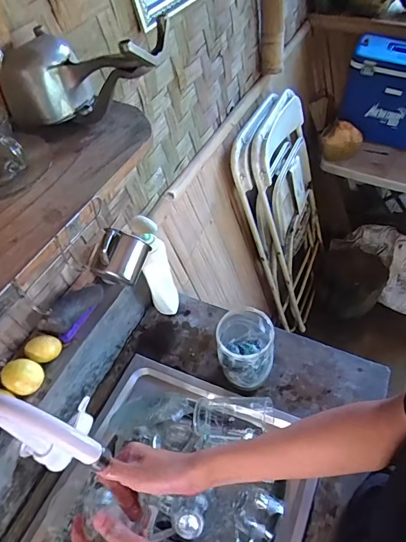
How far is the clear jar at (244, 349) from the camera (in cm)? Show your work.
Edge pixels: (244, 307), (244, 390)
Physical span ~ 15.4 cm
Span in the image = 390 - 307 = 83 px
Focal length ~ 390 px
Depth = focal length * physical span / span in the image = 390 * 15.4 / 83 = 72.4 cm
